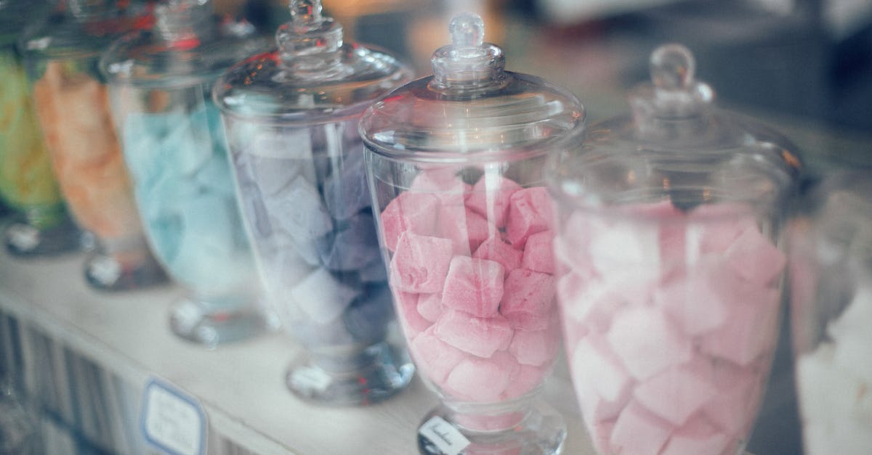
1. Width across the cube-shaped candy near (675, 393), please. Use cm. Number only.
3.2
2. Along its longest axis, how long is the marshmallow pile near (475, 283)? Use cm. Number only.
14.0
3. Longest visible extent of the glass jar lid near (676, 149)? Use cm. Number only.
13.4
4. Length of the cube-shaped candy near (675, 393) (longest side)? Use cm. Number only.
4.6
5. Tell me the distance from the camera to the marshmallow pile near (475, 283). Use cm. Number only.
75.6
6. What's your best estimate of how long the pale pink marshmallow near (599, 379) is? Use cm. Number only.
4.8
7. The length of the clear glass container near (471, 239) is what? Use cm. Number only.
26.4
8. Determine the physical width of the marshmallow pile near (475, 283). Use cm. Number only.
9.7
